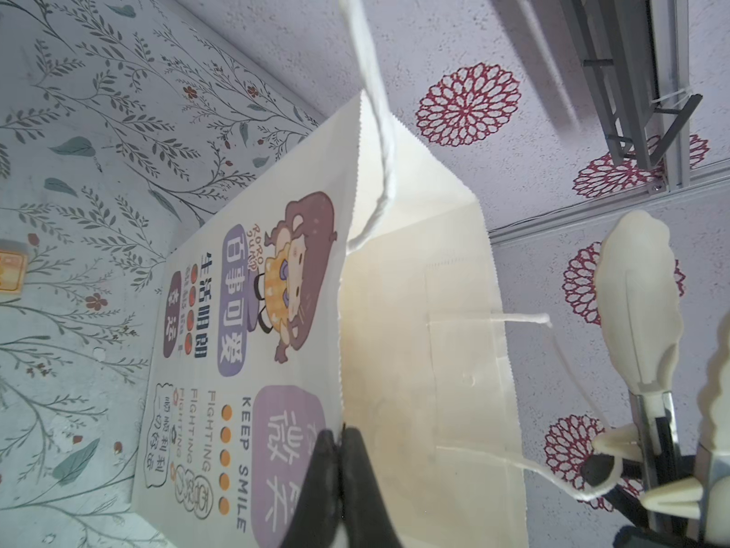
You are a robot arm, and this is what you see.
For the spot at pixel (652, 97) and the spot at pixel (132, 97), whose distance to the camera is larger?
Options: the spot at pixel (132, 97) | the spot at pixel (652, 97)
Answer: the spot at pixel (652, 97)
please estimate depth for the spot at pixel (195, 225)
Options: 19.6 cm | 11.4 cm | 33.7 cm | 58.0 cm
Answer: 33.7 cm
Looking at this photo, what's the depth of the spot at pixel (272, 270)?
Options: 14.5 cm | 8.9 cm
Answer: 14.5 cm
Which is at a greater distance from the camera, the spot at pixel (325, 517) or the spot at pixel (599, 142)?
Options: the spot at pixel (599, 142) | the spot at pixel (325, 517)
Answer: the spot at pixel (599, 142)
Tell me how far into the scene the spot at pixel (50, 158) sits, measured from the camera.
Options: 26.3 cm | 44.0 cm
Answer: 26.3 cm
